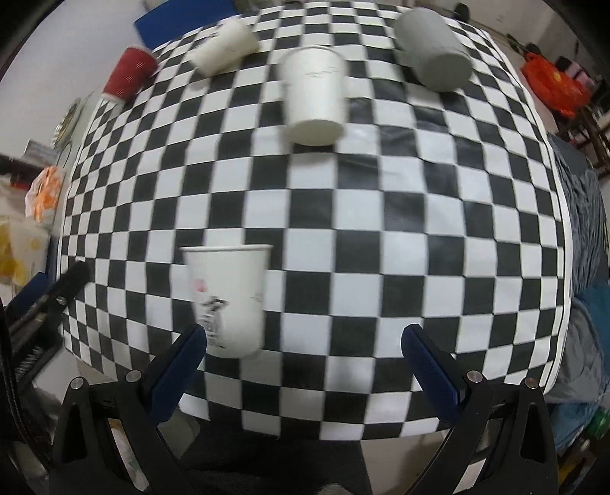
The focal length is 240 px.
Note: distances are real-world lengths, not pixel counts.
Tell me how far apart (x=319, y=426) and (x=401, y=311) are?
146 millimetres

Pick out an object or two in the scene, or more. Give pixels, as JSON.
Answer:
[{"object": "red cup", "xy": [130, 76]}, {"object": "upright white cup", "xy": [229, 301]}, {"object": "grey cup", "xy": [433, 48]}]

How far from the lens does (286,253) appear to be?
21.5cm

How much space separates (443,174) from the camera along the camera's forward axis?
0.649ft

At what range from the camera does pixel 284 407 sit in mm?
206

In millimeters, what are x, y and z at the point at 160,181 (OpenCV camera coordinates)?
(-176, -95, 243)

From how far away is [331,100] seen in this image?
16.7 centimetres

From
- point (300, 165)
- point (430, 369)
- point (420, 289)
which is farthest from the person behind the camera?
point (300, 165)

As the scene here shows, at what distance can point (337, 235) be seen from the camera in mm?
210

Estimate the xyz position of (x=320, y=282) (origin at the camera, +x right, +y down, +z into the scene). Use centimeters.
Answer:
(1.5, 2.2, 20.9)

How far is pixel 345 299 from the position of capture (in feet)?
0.67

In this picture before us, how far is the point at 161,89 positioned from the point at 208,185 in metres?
0.24

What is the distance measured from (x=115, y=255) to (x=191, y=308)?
0.502 ft

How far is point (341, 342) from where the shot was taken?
203mm

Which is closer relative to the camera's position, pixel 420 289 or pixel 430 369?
pixel 430 369

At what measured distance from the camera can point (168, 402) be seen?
65mm

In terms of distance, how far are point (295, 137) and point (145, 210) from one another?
203 millimetres

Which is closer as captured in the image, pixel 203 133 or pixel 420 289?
pixel 420 289
